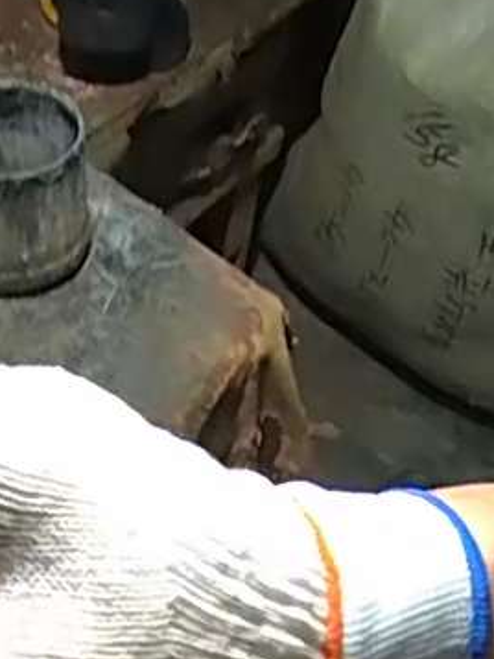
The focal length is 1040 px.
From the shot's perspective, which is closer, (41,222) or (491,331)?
(41,222)

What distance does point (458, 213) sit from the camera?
1.025m

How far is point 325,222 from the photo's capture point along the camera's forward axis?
3.927ft

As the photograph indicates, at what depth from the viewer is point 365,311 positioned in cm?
122.2

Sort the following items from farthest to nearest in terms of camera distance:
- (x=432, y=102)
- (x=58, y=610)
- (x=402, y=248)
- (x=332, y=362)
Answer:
1. (x=332, y=362)
2. (x=402, y=248)
3. (x=432, y=102)
4. (x=58, y=610)

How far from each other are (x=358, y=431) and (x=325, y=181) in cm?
32.0

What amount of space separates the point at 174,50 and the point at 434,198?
326mm

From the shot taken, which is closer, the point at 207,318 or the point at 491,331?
the point at 207,318

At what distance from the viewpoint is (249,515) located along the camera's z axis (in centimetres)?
23.5

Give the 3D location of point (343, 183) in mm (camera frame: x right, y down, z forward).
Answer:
(106, -160, 1136)

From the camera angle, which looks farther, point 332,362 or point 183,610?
point 332,362

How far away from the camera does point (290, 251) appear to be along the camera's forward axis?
51.98 inches

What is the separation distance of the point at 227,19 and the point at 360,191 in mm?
247

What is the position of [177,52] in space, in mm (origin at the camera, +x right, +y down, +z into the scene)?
(-57, -230, 851)

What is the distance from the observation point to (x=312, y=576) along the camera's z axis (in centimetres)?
23.1

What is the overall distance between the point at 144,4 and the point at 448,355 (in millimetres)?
558

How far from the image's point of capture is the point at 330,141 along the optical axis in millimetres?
1133

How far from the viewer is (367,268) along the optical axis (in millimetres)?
1157

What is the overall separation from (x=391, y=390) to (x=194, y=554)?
112.2 cm

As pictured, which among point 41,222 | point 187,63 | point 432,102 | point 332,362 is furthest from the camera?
point 332,362

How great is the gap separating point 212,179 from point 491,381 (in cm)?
38.4

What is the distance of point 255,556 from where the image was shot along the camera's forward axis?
22.1 cm

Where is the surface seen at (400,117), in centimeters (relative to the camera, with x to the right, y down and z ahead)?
(15.2, -21.0, 102.0)
